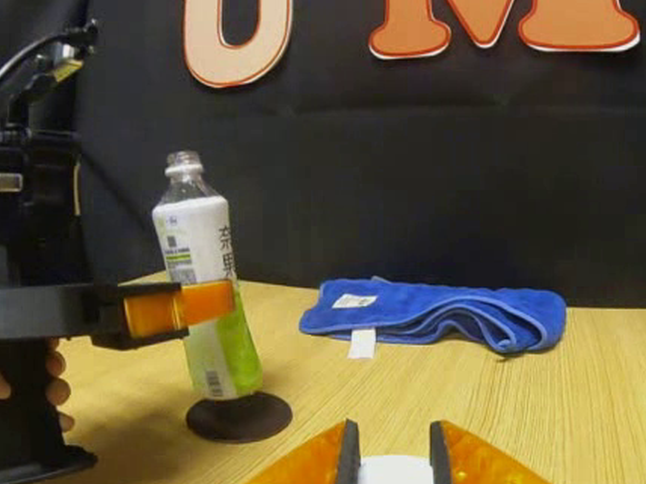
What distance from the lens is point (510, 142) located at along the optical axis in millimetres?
556

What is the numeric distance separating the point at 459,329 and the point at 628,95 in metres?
0.379

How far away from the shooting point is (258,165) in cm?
77.6

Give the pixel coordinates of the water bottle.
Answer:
[204,266]

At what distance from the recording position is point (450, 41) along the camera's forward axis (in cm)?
56.3

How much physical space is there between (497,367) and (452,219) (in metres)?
0.249

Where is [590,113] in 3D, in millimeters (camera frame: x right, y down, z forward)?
(316, -172, 490)

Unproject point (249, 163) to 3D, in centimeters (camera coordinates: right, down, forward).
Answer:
(-12.4, -14.6, 78.5)

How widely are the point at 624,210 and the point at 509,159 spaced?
164mm

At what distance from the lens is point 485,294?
0.528 meters

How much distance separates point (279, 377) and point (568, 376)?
0.958 feet

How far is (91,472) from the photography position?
0.307 meters

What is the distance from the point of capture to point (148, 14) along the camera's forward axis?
0.874 metres

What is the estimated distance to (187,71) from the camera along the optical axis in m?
0.823

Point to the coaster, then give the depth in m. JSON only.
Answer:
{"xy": [240, 415], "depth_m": 0.405}

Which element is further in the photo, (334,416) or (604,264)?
(604,264)

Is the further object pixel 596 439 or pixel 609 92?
pixel 609 92

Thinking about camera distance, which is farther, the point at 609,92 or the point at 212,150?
the point at 212,150

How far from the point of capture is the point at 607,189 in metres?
0.506
